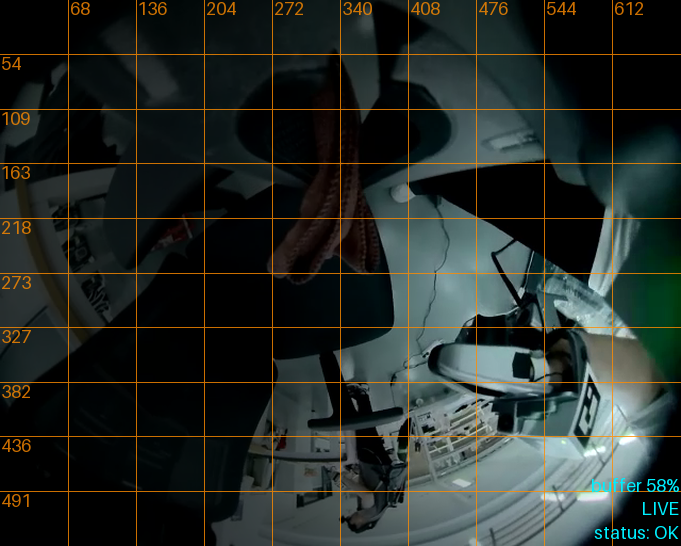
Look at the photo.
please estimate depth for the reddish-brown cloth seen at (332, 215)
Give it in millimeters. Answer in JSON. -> {"result_mm": 83}
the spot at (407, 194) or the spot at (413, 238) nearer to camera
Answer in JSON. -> {"result": "spot at (407, 194)"}
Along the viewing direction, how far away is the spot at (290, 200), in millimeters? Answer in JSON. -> {"result_mm": 296}
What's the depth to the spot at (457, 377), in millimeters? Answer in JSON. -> {"result_mm": 89}
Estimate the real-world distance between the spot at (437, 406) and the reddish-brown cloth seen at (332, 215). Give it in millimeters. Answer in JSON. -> {"result_mm": 3398}
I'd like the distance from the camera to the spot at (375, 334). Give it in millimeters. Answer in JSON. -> {"result_mm": 476}
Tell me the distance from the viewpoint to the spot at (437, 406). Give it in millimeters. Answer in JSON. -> {"result_mm": 1950}
